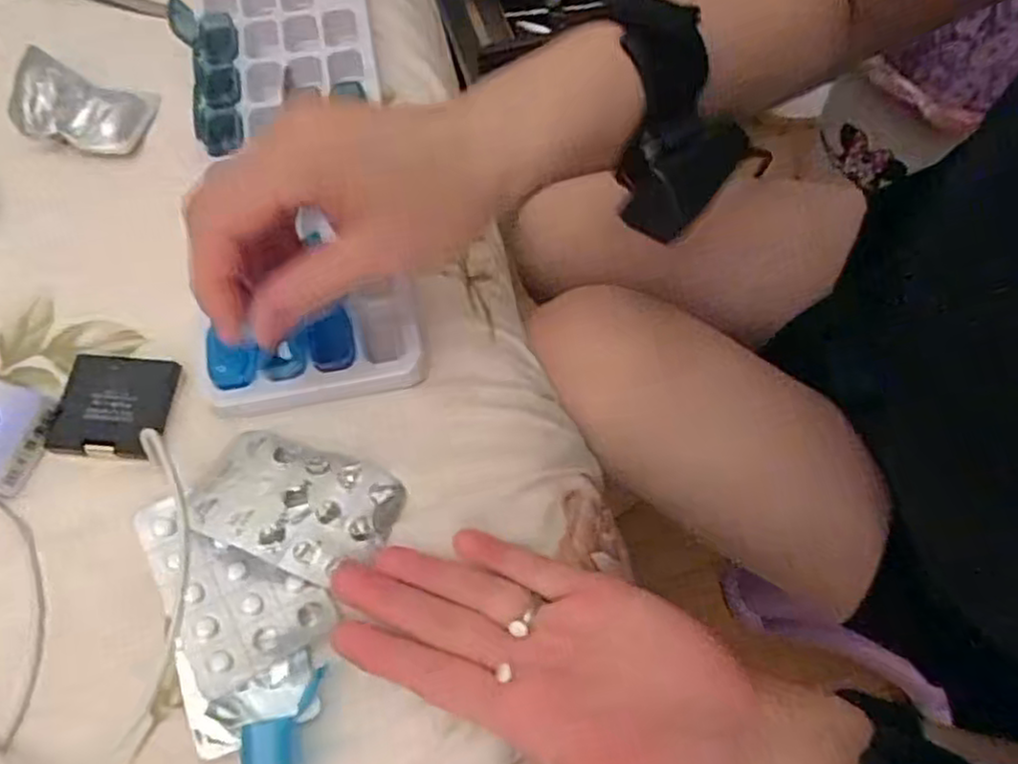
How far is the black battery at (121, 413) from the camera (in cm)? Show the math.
Endpoints: (45, 447), (181, 366)
True size ≈ 7.2 cm
Apparent size = √((181 − 45)² + (447 − 366)²) = 158 px
Focal length ≈ 700 px
Distance = focal length × true size / apparent size = 700 × 7.2 / 158 = 31.9 cm
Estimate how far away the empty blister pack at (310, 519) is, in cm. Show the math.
Endpoints: (210, 468), (384, 545)
True size ≈ 8.1 cm
Apparent size = √((384 − 210)² + (545 − 468)²) = 190 px
Distance = focal length × true size / apparent size = 700 × 8.1 / 190 = 29.8 cm
